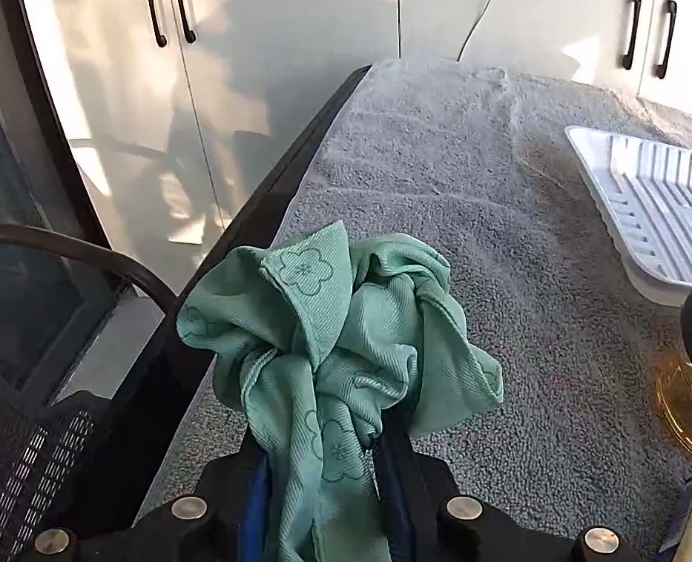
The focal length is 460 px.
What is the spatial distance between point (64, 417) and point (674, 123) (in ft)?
2.987

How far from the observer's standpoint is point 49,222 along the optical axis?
3.149 ft

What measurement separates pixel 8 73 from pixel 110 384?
815 millimetres

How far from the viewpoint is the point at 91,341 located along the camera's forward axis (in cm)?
114.5

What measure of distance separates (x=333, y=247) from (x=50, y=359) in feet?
3.877

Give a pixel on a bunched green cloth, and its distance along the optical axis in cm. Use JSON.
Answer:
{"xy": [334, 342], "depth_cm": 10.3}

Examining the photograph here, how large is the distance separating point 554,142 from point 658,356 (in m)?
0.245

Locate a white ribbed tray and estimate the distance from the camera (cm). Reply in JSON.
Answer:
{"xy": [654, 202], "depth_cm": 30.6}

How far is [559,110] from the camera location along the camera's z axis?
0.438 m

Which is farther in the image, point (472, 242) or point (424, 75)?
point (424, 75)

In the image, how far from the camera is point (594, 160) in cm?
33.8

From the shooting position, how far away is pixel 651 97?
1.836 feet

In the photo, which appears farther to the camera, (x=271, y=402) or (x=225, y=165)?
(x=225, y=165)

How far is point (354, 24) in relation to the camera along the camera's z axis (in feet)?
2.050

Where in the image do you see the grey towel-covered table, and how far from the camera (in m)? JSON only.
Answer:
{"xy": [475, 216], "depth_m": 0.287}

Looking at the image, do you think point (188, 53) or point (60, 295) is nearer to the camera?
point (188, 53)

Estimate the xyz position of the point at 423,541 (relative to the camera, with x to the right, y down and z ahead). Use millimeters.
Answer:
(14, 45, 70)

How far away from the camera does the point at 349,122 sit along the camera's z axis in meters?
0.407

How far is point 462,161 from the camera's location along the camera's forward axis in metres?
0.349

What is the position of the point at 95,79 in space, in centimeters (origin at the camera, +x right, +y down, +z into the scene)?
(-50.8, -42.4, 77.7)
